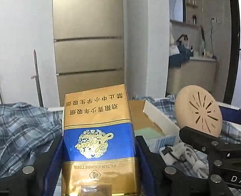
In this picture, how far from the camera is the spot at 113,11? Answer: Approx. 41.6 inches.
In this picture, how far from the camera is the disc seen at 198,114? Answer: Approx. 7.1 inches.
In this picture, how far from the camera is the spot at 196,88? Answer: Approx. 7.8 inches.
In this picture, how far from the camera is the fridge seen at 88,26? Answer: Approx. 40.8 inches.
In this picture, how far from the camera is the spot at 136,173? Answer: Approx. 3.5 inches.
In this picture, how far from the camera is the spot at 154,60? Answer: Approx. 55.2 inches.
